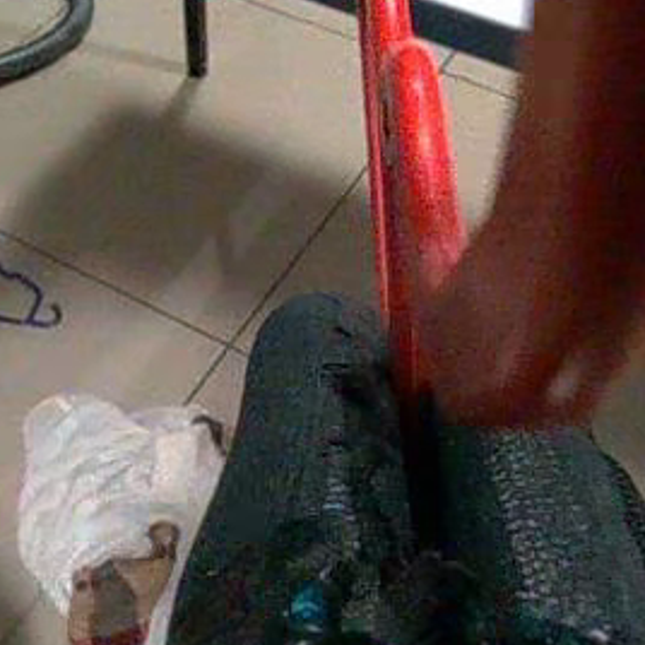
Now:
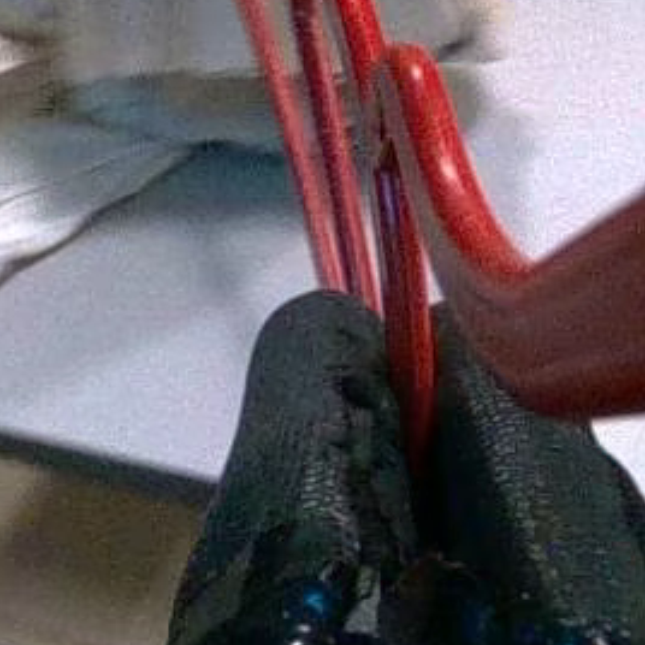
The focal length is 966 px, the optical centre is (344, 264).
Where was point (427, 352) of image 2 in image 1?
on the gripper
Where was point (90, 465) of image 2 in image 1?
out of view
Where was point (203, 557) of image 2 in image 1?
on the gripper
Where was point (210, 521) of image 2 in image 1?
on the gripper
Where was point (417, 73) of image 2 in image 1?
on the gripper
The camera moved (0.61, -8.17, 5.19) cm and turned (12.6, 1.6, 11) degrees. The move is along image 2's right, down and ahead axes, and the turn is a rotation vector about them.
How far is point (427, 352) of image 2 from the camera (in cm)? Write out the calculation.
Match in image 1: it moves with the camera, so can't triangulate
Depth ≈ 7.8 cm
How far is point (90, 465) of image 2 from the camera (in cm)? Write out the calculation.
Match in image 1: out of view, so can't triangulate
Depth ≈ 29.3 cm
